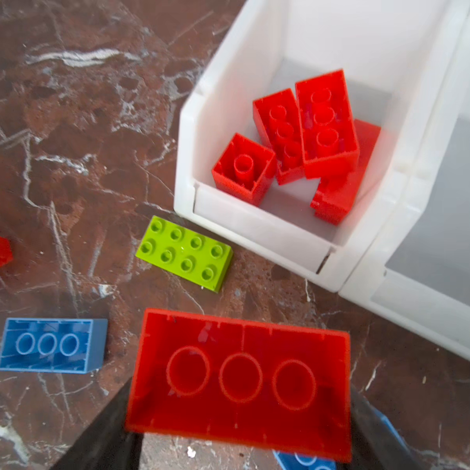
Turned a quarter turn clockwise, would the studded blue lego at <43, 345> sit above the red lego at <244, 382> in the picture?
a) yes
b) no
a
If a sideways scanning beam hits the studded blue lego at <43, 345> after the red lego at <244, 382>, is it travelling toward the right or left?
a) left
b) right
a
